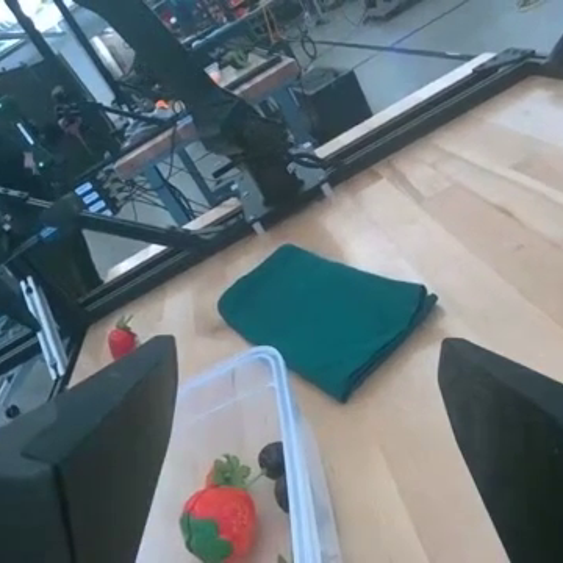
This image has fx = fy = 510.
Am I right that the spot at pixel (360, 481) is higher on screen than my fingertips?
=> No.
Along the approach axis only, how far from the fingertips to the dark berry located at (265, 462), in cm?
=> Around 17.7 cm forward.
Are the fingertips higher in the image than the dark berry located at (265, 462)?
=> Yes.
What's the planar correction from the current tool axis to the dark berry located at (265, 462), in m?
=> Go 0.014 m to the left and 0.178 m down.
